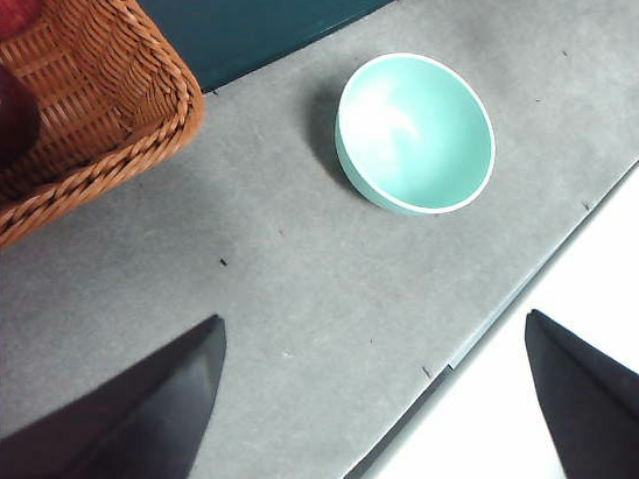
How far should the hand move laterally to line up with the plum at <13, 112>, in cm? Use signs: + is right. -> -18.4
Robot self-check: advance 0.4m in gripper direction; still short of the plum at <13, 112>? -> no
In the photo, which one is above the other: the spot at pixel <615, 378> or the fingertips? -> the fingertips
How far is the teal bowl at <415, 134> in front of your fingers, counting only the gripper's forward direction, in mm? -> 317
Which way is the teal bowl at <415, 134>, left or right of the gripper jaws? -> right
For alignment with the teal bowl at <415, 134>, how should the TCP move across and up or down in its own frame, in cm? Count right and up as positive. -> [3.0, -3.0]
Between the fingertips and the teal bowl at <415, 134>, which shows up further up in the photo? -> the teal bowl at <415, 134>
